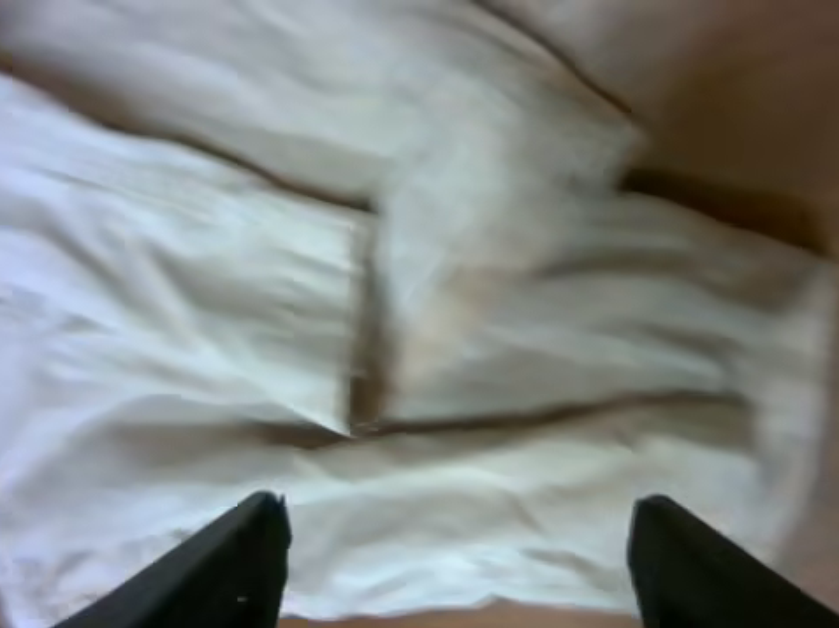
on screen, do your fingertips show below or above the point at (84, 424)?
below
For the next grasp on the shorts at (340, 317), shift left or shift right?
left
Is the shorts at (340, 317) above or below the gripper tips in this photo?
above
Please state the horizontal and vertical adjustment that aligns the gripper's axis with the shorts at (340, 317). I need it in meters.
left: 0.051m / down: 0.032m
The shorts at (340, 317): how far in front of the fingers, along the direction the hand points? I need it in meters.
0.151m
